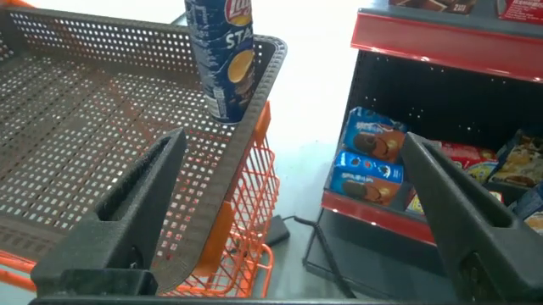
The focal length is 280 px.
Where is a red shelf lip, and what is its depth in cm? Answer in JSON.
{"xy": [501, 54], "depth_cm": 29.7}
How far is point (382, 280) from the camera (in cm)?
96.7
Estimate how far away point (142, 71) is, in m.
0.475
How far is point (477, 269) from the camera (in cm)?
8.0
